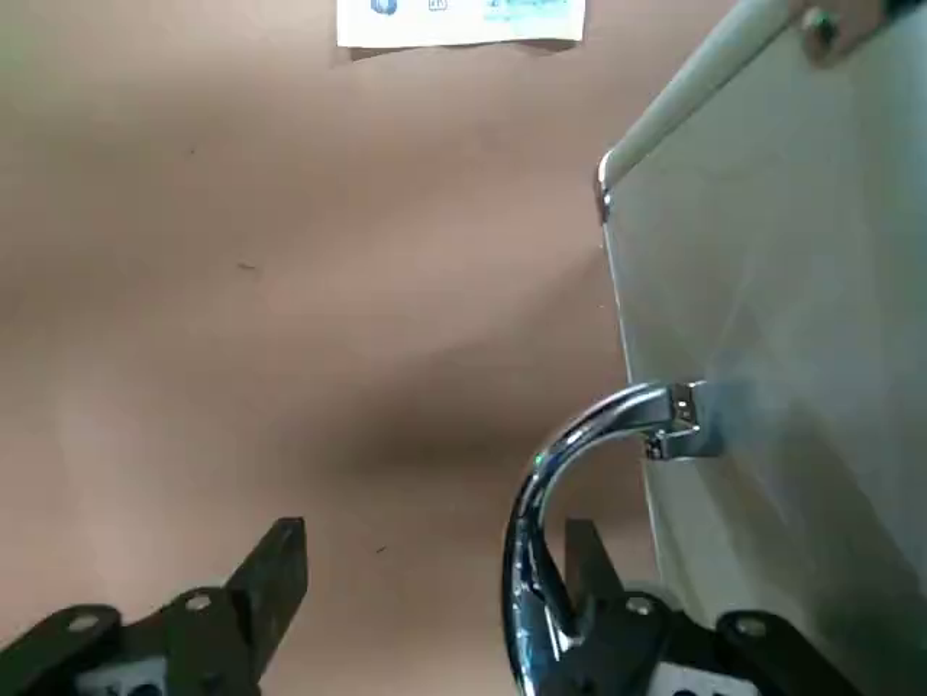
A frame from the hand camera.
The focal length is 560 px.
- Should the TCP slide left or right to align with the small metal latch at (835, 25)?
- right
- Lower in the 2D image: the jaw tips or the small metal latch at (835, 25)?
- the jaw tips
